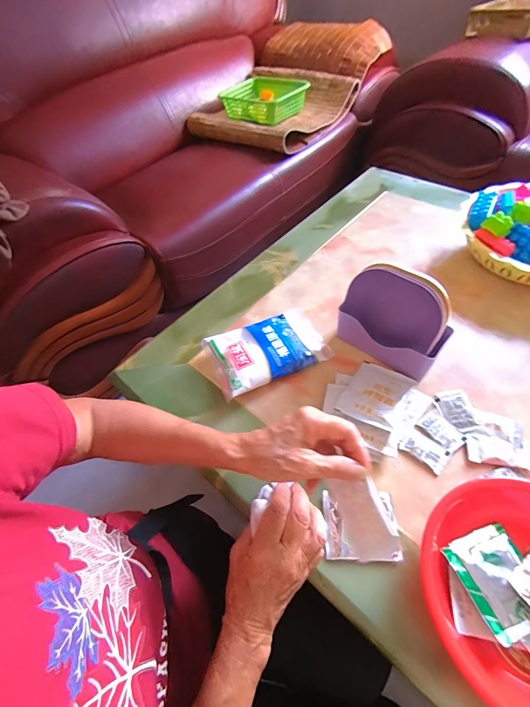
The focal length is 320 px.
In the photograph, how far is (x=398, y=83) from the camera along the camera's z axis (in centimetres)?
108.6

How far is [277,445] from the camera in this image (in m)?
0.29

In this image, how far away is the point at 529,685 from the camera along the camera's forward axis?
26.4 centimetres

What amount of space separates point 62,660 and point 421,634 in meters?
0.30

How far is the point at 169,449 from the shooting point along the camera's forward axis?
0.32m

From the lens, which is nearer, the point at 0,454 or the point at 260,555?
the point at 0,454

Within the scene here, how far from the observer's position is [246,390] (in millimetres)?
446

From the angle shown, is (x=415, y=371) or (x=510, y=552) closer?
(x=510, y=552)

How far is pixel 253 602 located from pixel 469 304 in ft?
1.74

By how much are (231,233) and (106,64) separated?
768 millimetres

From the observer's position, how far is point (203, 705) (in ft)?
0.89

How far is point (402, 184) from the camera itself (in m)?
0.75

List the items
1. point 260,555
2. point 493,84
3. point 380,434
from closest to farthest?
point 260,555
point 380,434
point 493,84

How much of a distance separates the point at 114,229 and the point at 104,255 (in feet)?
0.32

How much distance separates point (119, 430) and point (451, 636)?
35.6 centimetres

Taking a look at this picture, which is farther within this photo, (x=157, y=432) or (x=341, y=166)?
(x=341, y=166)

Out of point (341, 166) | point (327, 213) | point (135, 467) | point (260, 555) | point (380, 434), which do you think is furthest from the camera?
point (341, 166)

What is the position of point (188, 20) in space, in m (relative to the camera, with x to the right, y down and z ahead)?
(-0.297, -1.288, 1.250)

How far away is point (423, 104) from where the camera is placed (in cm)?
106.9

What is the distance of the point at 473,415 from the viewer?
410 millimetres

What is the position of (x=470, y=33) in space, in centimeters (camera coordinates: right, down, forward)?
(71.2, -111.0, 111.8)

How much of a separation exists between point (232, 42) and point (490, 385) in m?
1.71

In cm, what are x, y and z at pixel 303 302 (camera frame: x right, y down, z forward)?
(6.7, -8.9, 56.3)
